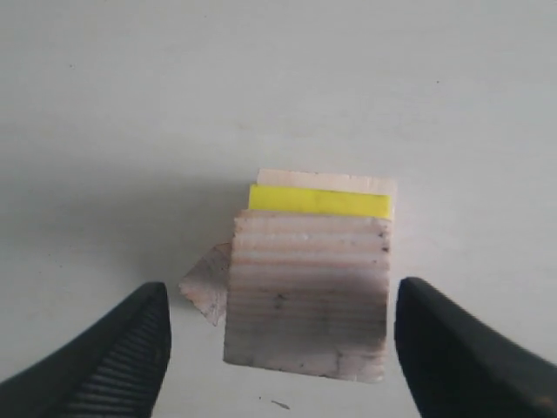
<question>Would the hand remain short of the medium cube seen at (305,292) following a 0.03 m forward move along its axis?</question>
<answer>No.</answer>
